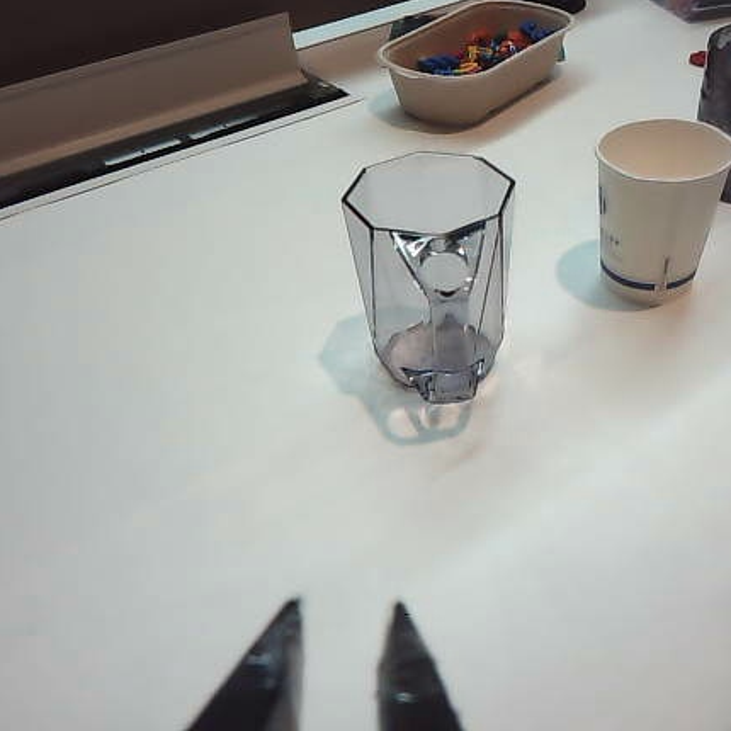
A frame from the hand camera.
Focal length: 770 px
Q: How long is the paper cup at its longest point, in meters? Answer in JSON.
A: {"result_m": 0.10}
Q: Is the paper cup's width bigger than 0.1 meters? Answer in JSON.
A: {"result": false}
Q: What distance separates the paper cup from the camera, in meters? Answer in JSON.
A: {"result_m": 0.40}
